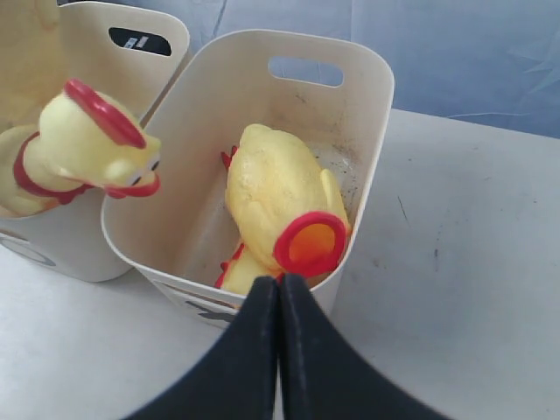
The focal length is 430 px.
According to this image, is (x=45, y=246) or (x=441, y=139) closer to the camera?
(x=45, y=246)

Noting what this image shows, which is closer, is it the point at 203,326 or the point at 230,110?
the point at 203,326

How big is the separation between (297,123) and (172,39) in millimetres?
153

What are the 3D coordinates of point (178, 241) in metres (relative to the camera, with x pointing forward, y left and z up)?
(0.407, 0.094, -0.047)

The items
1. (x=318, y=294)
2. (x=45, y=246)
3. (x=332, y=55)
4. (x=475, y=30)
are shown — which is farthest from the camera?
(x=475, y=30)

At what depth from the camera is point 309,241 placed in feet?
0.91

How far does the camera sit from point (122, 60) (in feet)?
1.57

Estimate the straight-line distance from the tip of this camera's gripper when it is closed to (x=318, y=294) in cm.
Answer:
14.8

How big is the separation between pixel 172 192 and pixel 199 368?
0.32 metres

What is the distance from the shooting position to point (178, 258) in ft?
1.33

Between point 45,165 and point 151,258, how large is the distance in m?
0.12

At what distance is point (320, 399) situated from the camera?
0.06m

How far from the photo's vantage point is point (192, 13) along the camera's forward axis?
695 mm

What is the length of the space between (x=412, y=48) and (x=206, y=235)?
0.37 m

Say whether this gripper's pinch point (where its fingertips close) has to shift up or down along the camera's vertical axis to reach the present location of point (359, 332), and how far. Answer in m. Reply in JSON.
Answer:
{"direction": "down", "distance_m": 0.089}

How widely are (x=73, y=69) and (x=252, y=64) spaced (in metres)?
0.20

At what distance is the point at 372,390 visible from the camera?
6.5 centimetres

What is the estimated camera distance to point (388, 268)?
0.41m

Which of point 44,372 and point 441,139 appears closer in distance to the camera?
point 44,372

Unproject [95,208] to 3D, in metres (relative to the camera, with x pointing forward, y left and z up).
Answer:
(0.315, 0.132, -0.012)

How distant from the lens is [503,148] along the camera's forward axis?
47.2 centimetres

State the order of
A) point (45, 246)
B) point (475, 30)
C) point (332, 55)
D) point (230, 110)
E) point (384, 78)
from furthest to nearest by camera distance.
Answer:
point (475, 30) > point (230, 110) > point (332, 55) > point (384, 78) > point (45, 246)

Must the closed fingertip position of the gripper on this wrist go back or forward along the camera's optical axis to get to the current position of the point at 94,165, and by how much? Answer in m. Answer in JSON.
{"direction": "forward", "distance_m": 0.079}

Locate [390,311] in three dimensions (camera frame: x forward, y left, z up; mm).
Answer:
(383, -99, -106)

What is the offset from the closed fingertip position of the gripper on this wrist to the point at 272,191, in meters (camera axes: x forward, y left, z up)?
(0.180, 0.003, 0.033)

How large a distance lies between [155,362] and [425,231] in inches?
10.91

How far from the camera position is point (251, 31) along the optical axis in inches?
15.49
